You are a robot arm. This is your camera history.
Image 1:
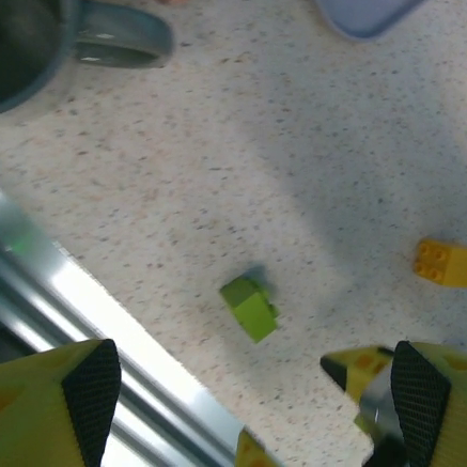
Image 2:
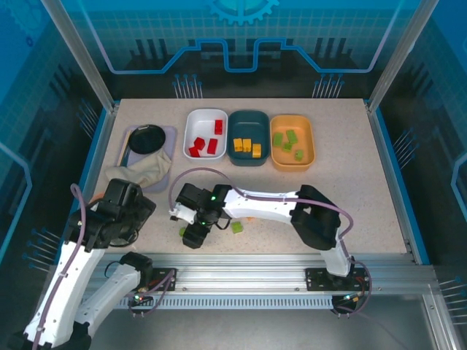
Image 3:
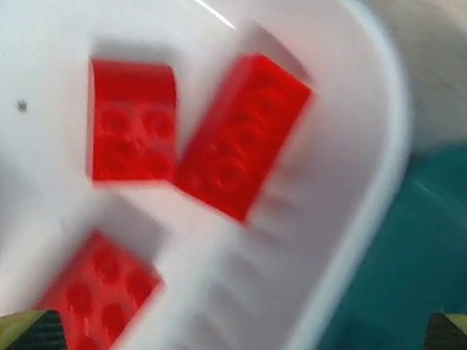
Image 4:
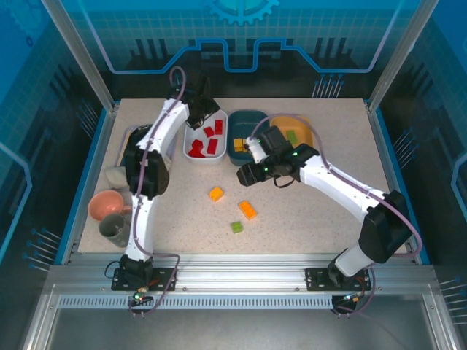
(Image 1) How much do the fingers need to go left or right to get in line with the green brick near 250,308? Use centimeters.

left 0.3 centimetres

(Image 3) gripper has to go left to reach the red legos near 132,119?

yes

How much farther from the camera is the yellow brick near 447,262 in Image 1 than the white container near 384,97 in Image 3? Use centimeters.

12.8 centimetres

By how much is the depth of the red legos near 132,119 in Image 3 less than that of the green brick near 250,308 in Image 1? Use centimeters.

6.8 centimetres

